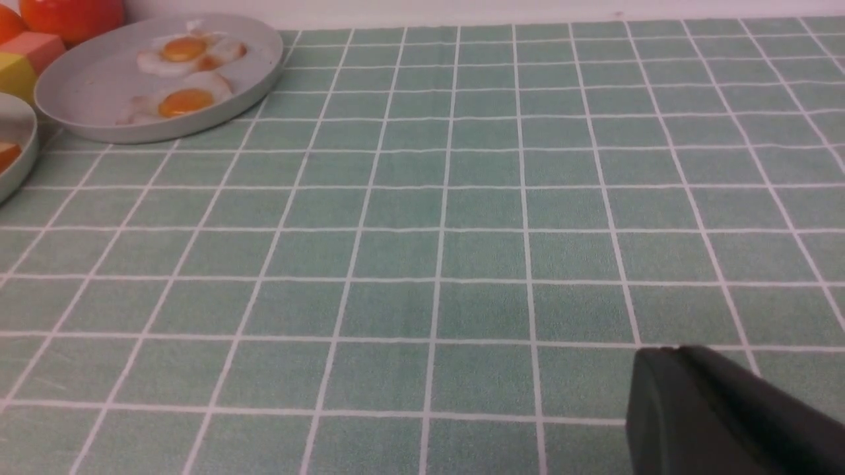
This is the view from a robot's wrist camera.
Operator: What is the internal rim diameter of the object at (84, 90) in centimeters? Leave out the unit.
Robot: 18
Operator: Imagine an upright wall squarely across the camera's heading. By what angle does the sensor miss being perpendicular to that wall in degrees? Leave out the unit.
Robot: 47
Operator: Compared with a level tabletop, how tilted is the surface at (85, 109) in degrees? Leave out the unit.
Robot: 7
